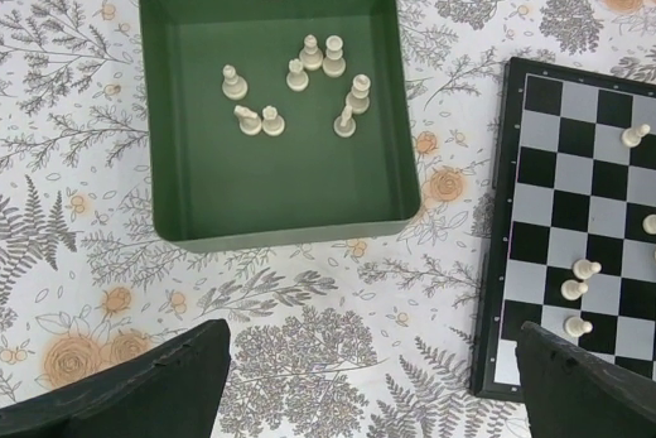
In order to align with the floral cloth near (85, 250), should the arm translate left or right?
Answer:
Left
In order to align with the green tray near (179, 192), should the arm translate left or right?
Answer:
Left
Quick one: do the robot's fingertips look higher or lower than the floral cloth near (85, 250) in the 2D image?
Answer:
Lower
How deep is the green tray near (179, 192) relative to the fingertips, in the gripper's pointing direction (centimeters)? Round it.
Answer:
21 cm
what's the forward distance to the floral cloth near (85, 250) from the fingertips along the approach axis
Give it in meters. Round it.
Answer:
0.17 m
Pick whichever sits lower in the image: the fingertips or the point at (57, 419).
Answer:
The point at (57, 419)
